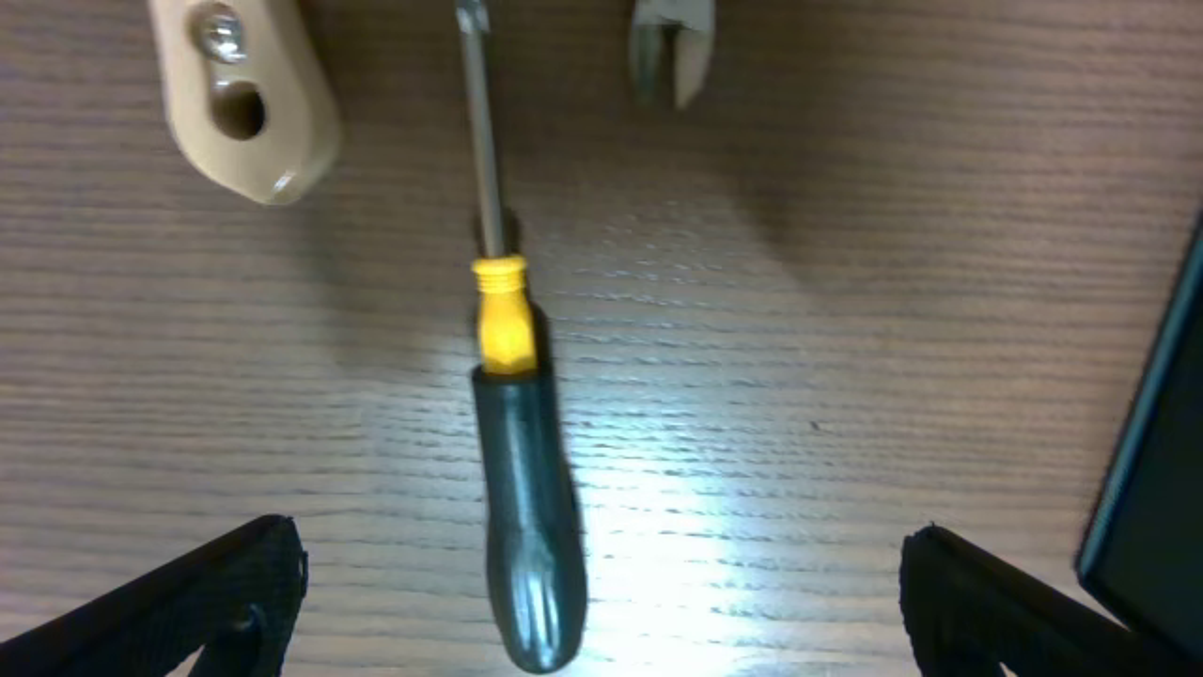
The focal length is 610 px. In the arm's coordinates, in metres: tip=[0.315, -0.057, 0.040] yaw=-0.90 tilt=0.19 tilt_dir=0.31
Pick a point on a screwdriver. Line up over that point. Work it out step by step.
Screwdriver: at (536, 557)
Where the gripper would land: (587, 419)
Gap right in the picture ~ -0.012 m
Gap up in the picture ~ -0.025 m
Picture right, in the arm's axes = (cos(yaw), sin(yaw)) = (cos(-0.90), sin(-0.90)) = (0.622, -0.783)
Picture up, in the arm's axes = (-sin(yaw), cos(yaw)) = (0.783, 0.622)
Move = gap right * picture right + gap up * picture up = -0.012 * (0.622, -0.783) + (-0.025) * (0.783, 0.622) = (-0.027, -0.006) m
New position = tip + move = (0.315, -0.057) + (-0.027, -0.006) = (0.288, -0.063) m
Length of the move = sqrt((-0.027)**2 + (-0.006)**2) = 0.028 m
Lined up before the move (within 0.02 m)? 0.028 >= 0.02, so no
